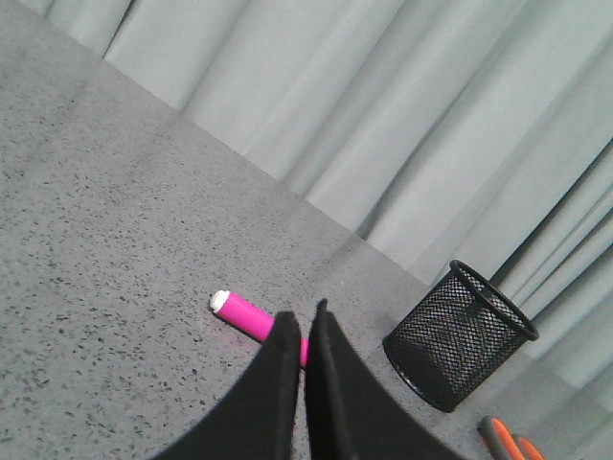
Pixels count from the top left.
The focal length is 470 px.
[request] how far away is the surface at x=155, y=299 from the camera in this shot
[cm] Round it.
[reply] 27
[request] Report the depth value at the surface at x=328, y=101. [cm] Round it.
[reply] 60
[request] The surface at x=398, y=415 and the surface at x=128, y=21: which is further from the camera?
[reply] surface at x=128, y=21
[request] Please compare the surface at x=333, y=14 and the surface at x=73, y=395 and say which is nearer to the camera.
[reply] surface at x=73, y=395
[request] I want to know how far the surface at x=263, y=41 is from the camera. [cm] Round it.
[reply] 60
[request] Between the surface at x=73, y=395 and the surface at x=128, y=21, how far is it, in cm? Round it.
[reply] 48
